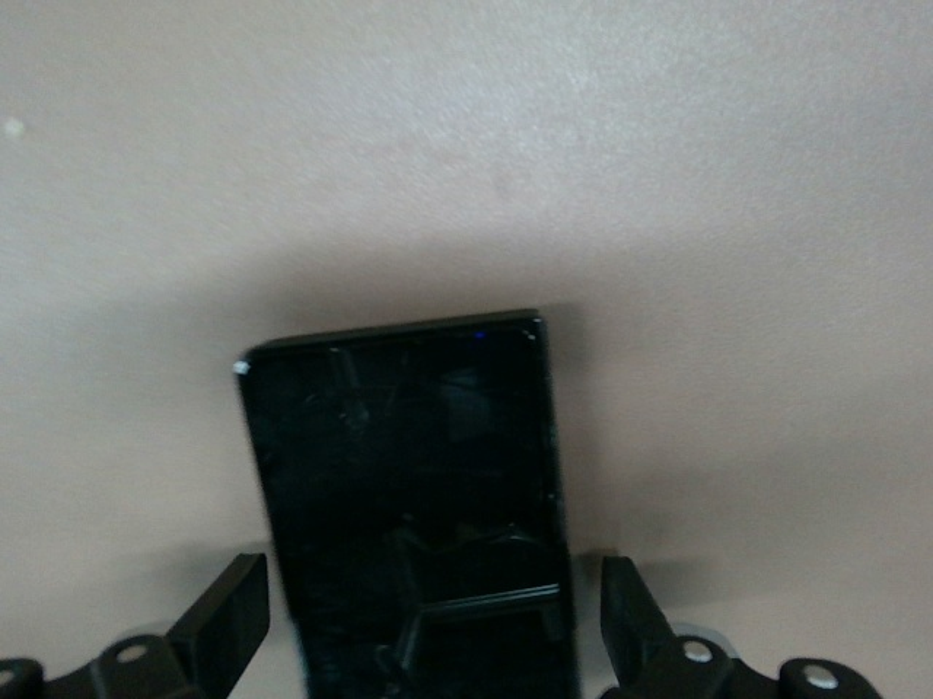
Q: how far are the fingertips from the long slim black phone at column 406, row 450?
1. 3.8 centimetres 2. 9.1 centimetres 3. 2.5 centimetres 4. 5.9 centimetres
4.
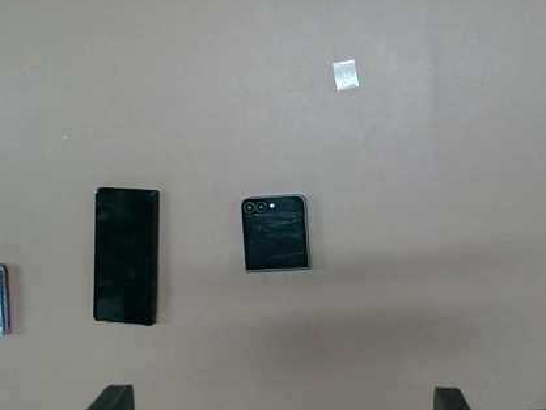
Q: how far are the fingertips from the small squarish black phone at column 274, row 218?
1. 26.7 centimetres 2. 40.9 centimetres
2.
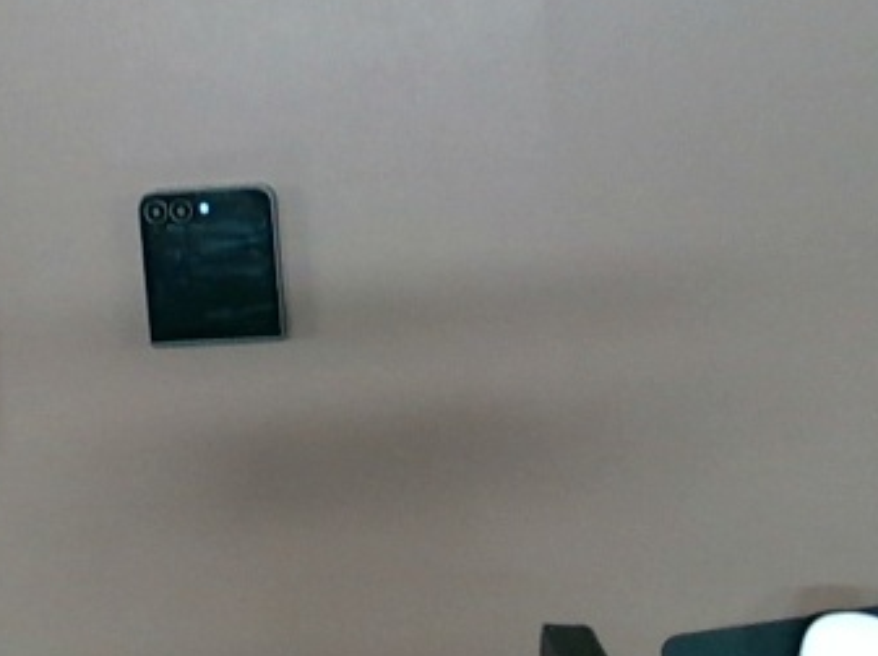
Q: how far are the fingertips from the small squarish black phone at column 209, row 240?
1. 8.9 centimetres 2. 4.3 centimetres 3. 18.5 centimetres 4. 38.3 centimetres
4.
